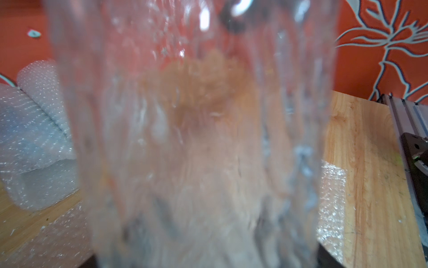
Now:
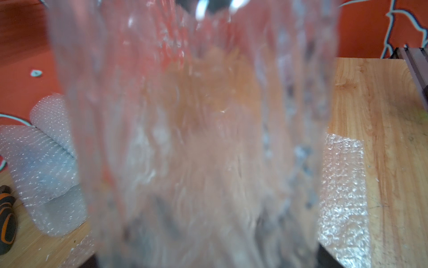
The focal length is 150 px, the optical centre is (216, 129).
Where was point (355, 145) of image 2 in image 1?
[339, 173]
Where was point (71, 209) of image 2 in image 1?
[51, 184]
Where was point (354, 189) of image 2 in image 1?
[333, 213]
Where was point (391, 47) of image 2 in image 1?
[379, 92]
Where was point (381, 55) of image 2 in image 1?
[369, 97]
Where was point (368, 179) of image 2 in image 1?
[347, 206]
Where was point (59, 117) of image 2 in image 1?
[53, 85]
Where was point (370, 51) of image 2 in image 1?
[361, 92]
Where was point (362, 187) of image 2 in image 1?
[341, 212]
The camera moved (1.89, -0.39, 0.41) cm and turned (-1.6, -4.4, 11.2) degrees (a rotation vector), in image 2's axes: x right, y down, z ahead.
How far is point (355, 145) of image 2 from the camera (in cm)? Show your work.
In image 1: (339, 173)
Lens distortion: small
With the camera's turn undone = (339, 173) rotated by (1.6, 4.4, -11.2) degrees = (365, 144)
Parallax in x = 365 − 355 = 10 px
Pixels from centre = 365 − 216 = 149 px
Depth = (focal length × move right − pixels from centre × move ahead) / parallax = (150 × 1.89 − 149 × 0.41) / 10 = (283.5 − 61.09) / 10 = 222.41 / 10 = 22.2 cm
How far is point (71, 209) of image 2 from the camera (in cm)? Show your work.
In image 1: (51, 184)
Lens distortion: small, but non-square pixels can throw off triangulation
Depth ≈ 20.9 cm
